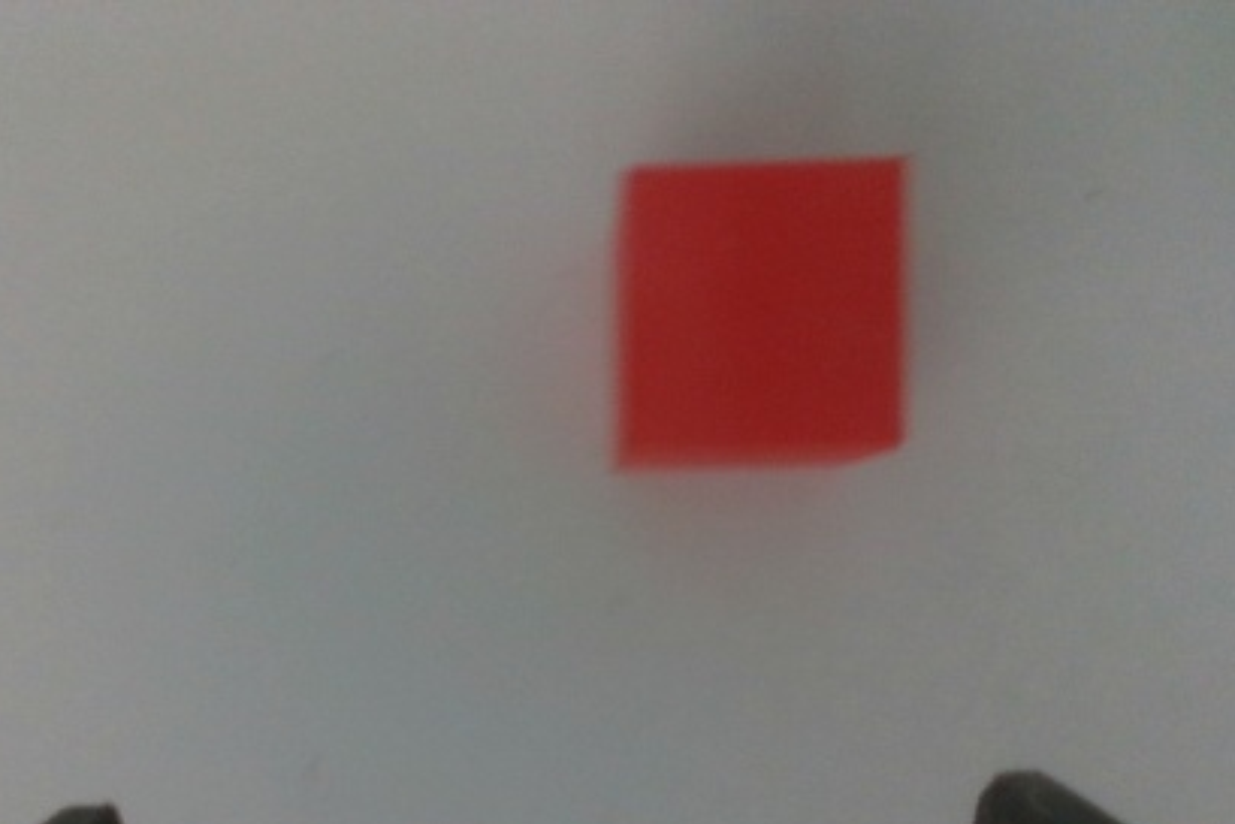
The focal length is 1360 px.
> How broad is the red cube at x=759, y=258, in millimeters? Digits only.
47
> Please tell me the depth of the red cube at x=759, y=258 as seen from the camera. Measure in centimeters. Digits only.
23.0
